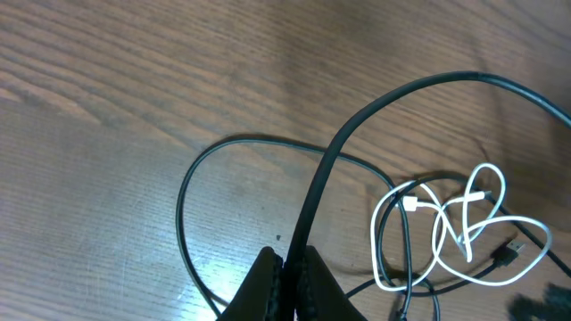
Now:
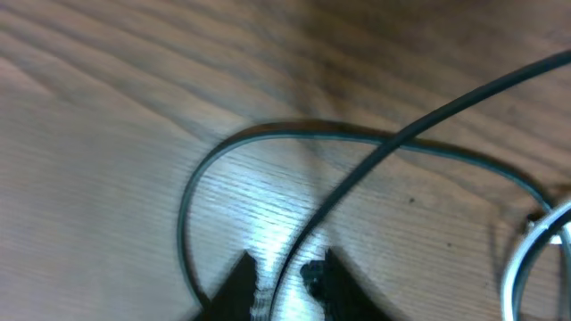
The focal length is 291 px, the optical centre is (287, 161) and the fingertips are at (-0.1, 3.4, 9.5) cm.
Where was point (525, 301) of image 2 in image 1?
[385, 242]
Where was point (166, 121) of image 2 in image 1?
[172, 139]
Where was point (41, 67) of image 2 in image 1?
[94, 105]
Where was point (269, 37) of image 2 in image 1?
[236, 92]
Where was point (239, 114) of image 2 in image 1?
[218, 134]
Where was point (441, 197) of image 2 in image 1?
[333, 181]
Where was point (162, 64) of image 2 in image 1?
[174, 105]
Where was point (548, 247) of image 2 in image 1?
[395, 208]
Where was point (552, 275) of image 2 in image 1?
[398, 225]
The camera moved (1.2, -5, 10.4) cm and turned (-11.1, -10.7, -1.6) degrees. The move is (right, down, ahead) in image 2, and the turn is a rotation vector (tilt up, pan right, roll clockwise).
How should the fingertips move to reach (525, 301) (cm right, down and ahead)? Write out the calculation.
Same point in image 1: (385, 242)
Lens distortion: small
Corrected for the turn = (385, 242) rotated by (11.1, 10.7, 1.6) degrees = (444, 191)
Disparity in y = 191 - 301 = -110 px
Pixels from centre = 191 - 161 = 30 px
Depth = (focal length · move down - pixels from centre · move ahead) / disparity = (291 · (-5) - 30 · 10.4) / (-110) = (-1455 - 312) / (-110) = -1767 / (-110) = 16.1 cm
Right of the camera ≈ 13.3 cm
Down from the camera ≈ 7.9 cm
From the fingertips = (right, down, depth) - fingertips = (13.3, 7.9, 16.1) - (-0.1, 3.4, 9.5) = (13.4, 4.5, 6.6) cm
If I closed now, would that point be between the fingertips? no
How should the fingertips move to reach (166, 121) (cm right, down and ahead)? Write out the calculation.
Same point in image 1: (172, 139)
Lens distortion: small
Corrected for the turn = (172, 139) rotated by (11.1, 10.7, 1.6) degrees = (230, 81)
Disparity in x = 230 - 166 = 64 px
Pixels from centre = 230 - 287 = -57 px
Depth = (focal length · move right - pixels from centre · move ahead) / disparity = (291 · 1.2 - (-57) · 10.4) / 64 = (349.2 - (-592.8)) / 64 = 942 / 64 = 14.7 cm
Right of the camera = (x - centre x) · depth / focal length = (166 - 287) · 14.7 / 291 = -6.1 cm
Down from the camera = (y - centre y) · depth / focal length = (121 - 161) · 14.7 / 291 = -2.0 cm
From the fingertips = (right, down, depth) - fingertips = (-6.1, -2.0, 14.7) - (-0.1, 3.4, 9.5) = (-6.0, -5.4, 5.2) cm
If I closed now, would that point be between the fingertips? no
